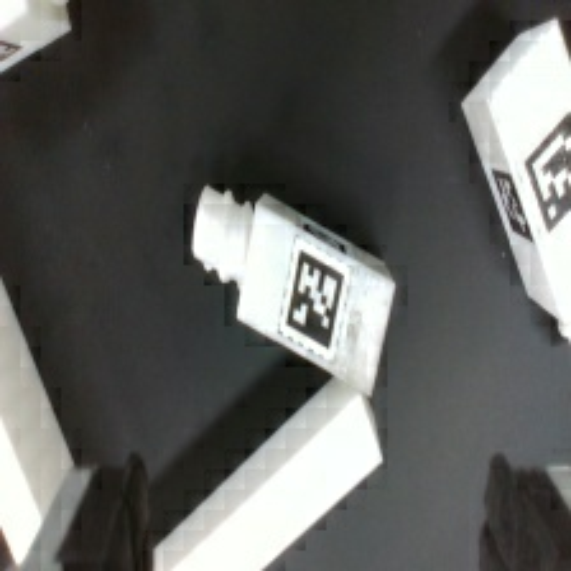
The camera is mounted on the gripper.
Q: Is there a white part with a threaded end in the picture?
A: Yes, there is.
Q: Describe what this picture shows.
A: White blocky parts, some with black-and-white square markers, lie on a dark surface near long white bars, with dark gripper fingers at the bottom edge.
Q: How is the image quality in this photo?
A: The image is somewhat soft and low in resolution, with blocky compression marks.
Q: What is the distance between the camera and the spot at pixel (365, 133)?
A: 0.194 m
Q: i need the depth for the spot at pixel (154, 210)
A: 0.204 m
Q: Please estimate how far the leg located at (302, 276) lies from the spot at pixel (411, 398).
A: 0.075 m
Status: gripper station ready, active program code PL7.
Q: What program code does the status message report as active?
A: The active program code is PL7.
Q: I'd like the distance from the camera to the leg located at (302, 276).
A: 0.173 m
